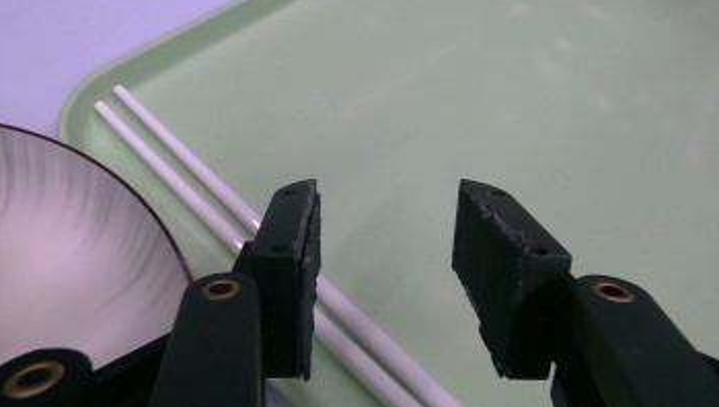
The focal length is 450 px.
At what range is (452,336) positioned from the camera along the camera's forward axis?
0.507ft

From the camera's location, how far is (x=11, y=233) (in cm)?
13.5

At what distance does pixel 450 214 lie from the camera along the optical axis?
0.586 ft

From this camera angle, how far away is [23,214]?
0.445ft

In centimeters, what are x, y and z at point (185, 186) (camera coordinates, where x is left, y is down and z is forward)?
(6.5, -0.7, 16.4)

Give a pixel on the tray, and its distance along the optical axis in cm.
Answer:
(572,97), 22.6 cm

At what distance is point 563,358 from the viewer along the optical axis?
0.239 ft

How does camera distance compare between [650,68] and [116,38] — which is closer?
[116,38]

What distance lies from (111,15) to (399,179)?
0.536 feet

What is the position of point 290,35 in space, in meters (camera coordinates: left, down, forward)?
(0.034, -0.083, 0.217)

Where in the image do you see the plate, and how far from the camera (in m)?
(27, 241), 0.136 m

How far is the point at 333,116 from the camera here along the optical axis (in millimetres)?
195

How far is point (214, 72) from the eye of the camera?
7.75 inches

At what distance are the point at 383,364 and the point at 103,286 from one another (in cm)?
9.0

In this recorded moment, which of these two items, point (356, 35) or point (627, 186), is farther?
point (356, 35)

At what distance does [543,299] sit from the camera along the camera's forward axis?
7.5cm

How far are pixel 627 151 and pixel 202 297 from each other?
21.3 centimetres

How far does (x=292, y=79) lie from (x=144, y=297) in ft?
0.383

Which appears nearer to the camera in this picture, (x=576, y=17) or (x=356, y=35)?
(x=356, y=35)
